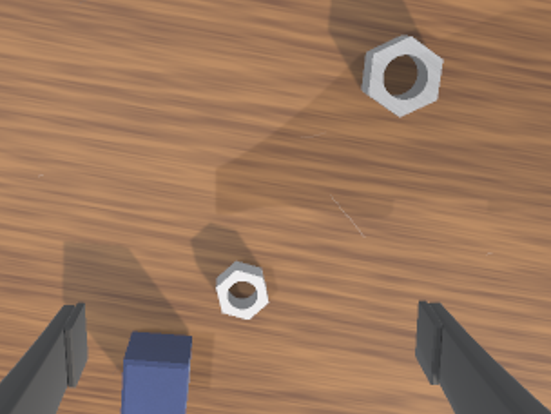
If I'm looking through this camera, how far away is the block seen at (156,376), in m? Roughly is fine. 0.25 m
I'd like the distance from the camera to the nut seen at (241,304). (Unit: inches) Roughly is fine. 11 in
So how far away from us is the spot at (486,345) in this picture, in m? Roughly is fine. 0.29 m
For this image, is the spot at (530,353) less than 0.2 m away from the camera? no
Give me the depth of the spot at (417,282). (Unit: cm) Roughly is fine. 28 cm
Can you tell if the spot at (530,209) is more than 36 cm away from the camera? no
